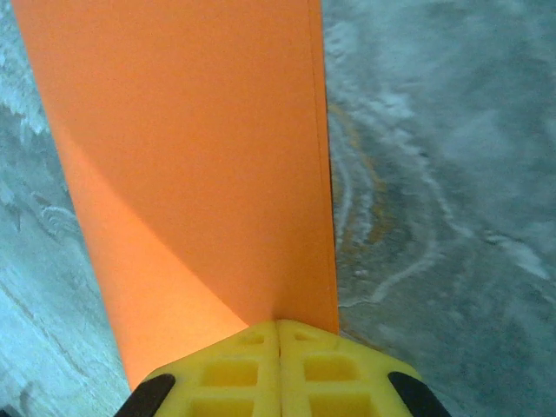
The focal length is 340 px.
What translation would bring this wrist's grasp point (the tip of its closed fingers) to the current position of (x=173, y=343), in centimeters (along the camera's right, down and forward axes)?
(-3.9, 1.3, 2.9)

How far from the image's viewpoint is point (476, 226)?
59mm

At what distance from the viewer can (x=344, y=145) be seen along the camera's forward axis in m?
0.07

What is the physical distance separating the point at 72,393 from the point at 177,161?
0.21 m

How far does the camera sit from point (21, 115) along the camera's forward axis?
0.431 feet

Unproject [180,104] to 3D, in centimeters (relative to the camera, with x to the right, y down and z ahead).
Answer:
(-2.3, -2.5, 8.0)

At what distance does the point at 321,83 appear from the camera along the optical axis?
0.06m

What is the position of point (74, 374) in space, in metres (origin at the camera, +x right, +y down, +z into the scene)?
(-0.123, 0.100, 0.201)

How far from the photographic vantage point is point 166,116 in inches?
3.30

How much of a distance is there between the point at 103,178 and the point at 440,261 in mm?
98

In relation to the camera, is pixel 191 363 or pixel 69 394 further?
pixel 69 394

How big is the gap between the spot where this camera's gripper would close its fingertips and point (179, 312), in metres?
0.04

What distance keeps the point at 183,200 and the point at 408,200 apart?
5.7cm

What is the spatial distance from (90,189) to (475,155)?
112 millimetres

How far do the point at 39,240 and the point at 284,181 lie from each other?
0.486 feet

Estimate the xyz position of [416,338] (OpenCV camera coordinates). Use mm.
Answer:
(29, 28, 72)

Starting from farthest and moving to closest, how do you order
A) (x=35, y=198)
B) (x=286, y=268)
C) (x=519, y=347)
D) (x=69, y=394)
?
(x=69, y=394) → (x=35, y=198) → (x=286, y=268) → (x=519, y=347)

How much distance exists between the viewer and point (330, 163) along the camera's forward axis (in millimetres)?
69

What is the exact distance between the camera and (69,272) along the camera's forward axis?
15.6 centimetres

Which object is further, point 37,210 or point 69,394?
point 69,394

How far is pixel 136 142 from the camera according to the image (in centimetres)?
9.3

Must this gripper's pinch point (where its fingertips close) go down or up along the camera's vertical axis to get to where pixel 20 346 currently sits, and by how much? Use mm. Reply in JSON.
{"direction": "down", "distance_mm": 65}

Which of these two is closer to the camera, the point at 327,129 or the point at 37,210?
the point at 327,129

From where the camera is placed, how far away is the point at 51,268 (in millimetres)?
166

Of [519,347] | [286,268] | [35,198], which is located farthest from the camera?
[35,198]

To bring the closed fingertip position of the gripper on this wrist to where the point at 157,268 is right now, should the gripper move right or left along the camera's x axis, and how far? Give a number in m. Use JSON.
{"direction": "left", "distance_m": 0.040}

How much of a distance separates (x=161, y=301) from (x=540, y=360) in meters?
0.10
